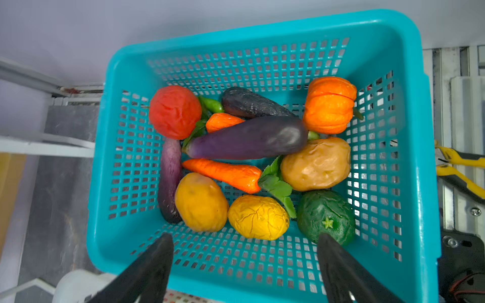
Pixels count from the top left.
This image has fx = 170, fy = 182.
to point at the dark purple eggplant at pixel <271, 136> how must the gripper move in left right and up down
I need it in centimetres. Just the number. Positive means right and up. 3.4, 0.7
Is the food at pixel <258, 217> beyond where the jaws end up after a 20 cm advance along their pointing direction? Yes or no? no
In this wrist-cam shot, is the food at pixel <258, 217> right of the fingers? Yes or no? yes
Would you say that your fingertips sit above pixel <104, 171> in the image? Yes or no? no
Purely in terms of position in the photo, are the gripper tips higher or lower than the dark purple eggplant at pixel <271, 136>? lower
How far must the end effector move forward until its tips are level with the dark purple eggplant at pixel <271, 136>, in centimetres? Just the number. 12.2
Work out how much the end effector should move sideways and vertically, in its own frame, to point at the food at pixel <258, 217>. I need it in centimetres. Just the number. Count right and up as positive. 1.9, -8.0
